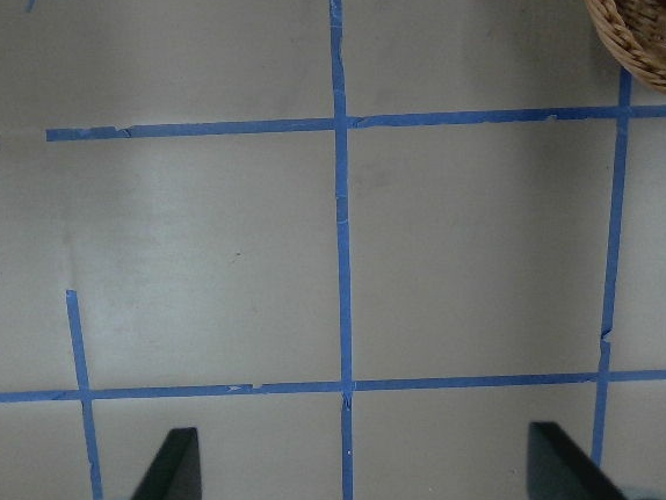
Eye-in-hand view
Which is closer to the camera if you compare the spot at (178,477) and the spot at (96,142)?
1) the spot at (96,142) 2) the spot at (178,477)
2)
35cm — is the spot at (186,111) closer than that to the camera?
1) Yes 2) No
2)
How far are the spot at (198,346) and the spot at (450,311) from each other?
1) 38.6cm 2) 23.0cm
2)
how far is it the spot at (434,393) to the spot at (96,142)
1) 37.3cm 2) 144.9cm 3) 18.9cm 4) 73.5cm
1)
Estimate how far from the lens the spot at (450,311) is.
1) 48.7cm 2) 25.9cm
1)
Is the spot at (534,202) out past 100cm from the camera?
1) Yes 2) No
2)
